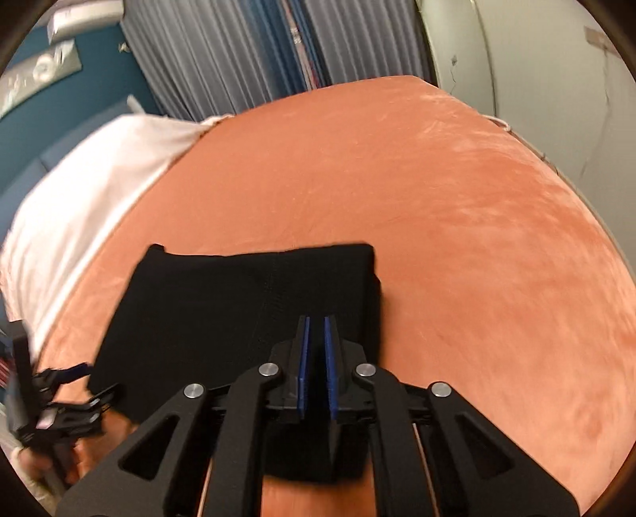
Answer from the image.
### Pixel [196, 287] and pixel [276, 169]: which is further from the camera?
Pixel [276, 169] is deeper.

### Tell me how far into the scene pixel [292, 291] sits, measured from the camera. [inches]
About 6.5 inches.

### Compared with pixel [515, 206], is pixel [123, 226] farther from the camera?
yes

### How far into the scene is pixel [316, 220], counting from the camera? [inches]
About 9.5 inches from the camera.

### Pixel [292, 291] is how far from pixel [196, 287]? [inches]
Somewhere around 4.1 inches.

